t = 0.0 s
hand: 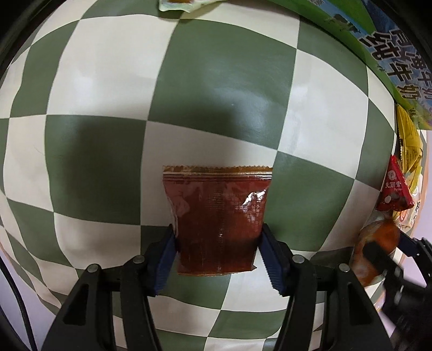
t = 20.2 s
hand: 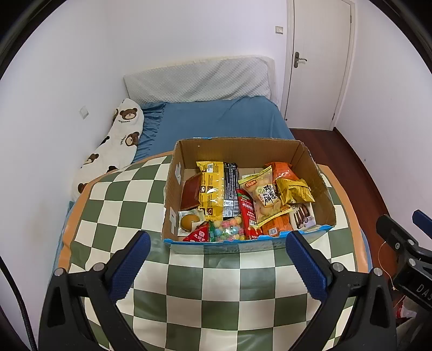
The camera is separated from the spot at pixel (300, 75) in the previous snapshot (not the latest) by 9.0 centimetres.
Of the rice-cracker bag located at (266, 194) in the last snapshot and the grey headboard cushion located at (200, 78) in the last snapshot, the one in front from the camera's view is the rice-cracker bag.
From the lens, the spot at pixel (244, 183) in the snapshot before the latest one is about 9.1 centimetres away.
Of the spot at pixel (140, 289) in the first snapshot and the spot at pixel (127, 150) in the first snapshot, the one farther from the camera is the spot at pixel (127, 150) in the first snapshot.
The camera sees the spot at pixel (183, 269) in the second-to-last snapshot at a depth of 10.2 centimetres.
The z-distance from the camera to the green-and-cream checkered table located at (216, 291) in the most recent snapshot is 29.9 centimetres.
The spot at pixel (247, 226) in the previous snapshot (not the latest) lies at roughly 9.5 centimetres from the camera.
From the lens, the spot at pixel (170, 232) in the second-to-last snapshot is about 9.8 centimetres away.
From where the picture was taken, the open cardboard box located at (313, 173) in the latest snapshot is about 36.7 centimetres away.
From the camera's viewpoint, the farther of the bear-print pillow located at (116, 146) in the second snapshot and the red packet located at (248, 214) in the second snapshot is the bear-print pillow.
